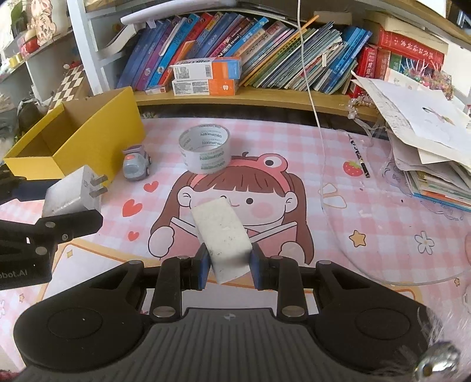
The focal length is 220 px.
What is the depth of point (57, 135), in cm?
40.1
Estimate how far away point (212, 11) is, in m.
0.356
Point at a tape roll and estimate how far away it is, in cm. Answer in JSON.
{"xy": [195, 140], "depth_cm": 37.4}
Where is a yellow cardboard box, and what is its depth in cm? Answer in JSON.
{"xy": [90, 130], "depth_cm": 27.8}
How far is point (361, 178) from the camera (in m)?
0.315
